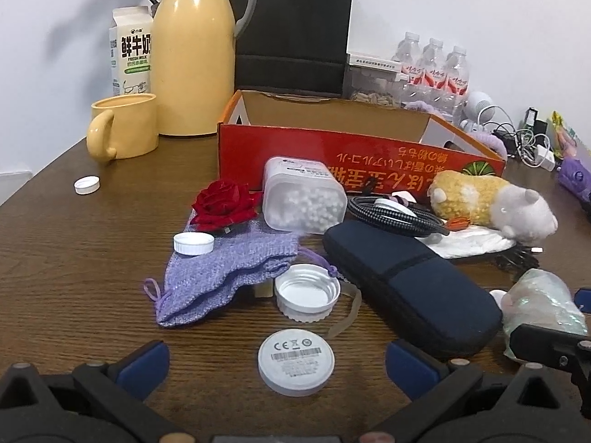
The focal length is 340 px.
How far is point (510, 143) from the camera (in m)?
0.671
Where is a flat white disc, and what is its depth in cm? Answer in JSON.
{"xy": [295, 361], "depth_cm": 17.2}
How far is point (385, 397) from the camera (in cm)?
16.7
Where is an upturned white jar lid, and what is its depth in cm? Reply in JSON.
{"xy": [307, 290], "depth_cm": 20.7}
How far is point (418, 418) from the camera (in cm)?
6.7
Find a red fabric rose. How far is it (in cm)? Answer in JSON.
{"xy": [226, 204], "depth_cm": 26.0}
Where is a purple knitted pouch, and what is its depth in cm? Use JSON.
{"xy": [221, 273], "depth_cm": 18.1}
